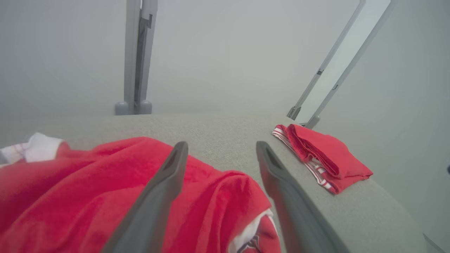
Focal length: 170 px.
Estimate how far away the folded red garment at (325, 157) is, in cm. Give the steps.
Physical size: about 16.7 cm
Edge pixels: (292, 124), (352, 184)
Apparent size = sqrt((352 - 292)^2 + (184 - 124)^2) = 85 px
Distance = focal length * physical size / apparent size = 170 * 16.7 / 85 = 33.4 cm
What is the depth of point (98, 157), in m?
0.135
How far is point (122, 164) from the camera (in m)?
0.135
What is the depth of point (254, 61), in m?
0.721
